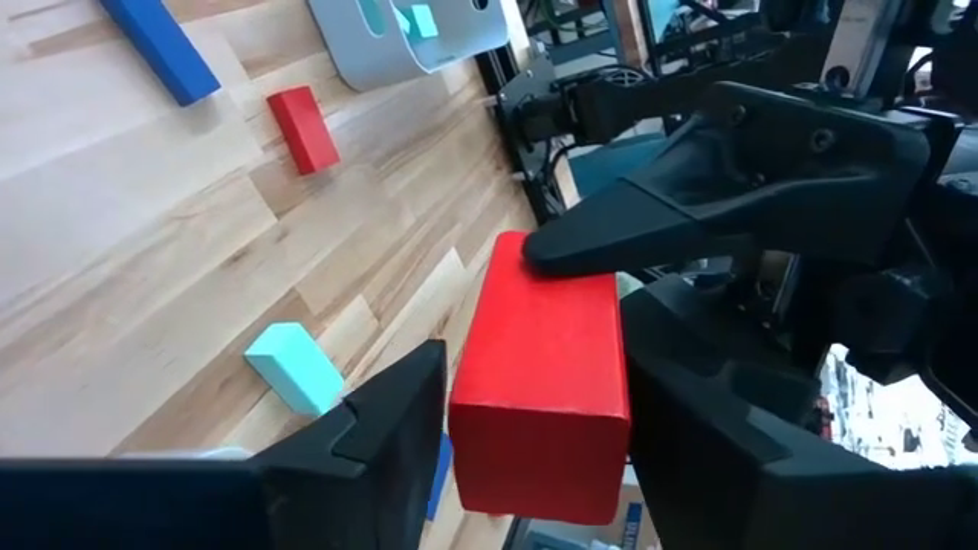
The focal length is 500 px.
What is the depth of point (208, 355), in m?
0.310
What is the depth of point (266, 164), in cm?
35.6
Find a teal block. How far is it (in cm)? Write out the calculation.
Position in the image: (286, 358)
Opposite edges: (274, 390), (320, 348)
Size in pixels = √((320 - 274)² + (390 - 348)²) = 62 px
Actual size ≈ 4.2 cm
Distance from the camera = focal length × actual size / size in pixels = 500 × 4.2 / 62 = 33.9 cm
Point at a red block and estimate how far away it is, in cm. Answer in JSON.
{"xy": [538, 402], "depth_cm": 8.5}
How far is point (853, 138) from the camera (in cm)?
12.4
